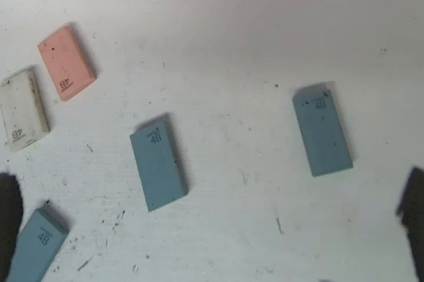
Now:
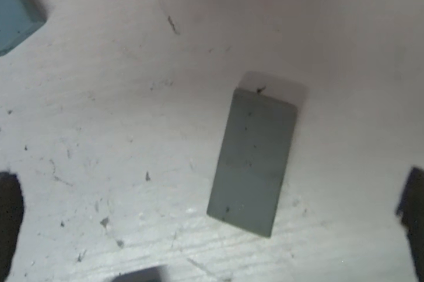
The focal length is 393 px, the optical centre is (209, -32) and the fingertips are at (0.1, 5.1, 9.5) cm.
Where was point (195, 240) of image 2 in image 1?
out of view
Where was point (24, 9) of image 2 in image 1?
[180, 182]
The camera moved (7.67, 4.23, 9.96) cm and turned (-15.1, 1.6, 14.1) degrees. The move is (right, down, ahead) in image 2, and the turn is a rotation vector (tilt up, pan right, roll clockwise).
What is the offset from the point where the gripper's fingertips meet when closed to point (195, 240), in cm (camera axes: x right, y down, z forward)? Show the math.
Same point in image 1: out of view, so can't triangulate
Depth by eye ≈ 15.6 cm
Right of the camera ≈ -0.6 cm
Down from the camera ≈ 10.1 cm
Offset = (right, down, depth) - fingertips = (-0.6, 10.1, 15.6) - (0.1, 5.1, 9.5) = (-0.7, 5.0, 6.1) cm
Between the fingers? no
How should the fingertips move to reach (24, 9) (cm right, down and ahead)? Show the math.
Same point in image 1: (180, 182)
Lens distortion: small
With the camera's turn undone = (180, 182) rotated by (15.1, -1.6, -14.1) degrees = (208, 65)
Parallax in x = 208 - 24 = 184 px
Pixels from centre = 208 - 209 = -1 px
Depth = (focal length * move right - pixels from centre * move ahead) / parallax = (393 * 7.67 - (-1) * 9.96) / 184 = (3014.31 - (-9.96)) / 184 = 3024.27 / 184 = 16.4 cm
Right of the camera = (x - centre x) * depth / focal length = (24 - 209) * 16.4 / 393 = -7.7 cm
Down from the camera = (y - centre y) * depth / focal length = (9 - (-32)) * 16.4 / 393 = 1.7 cm
Offset = (right, down, depth) - fingertips = (-7.7, 1.7, 16.4) - (0.1, 5.1, 9.5) = (-7.8, -3.4, 6.9) cm
Between the fingers? no
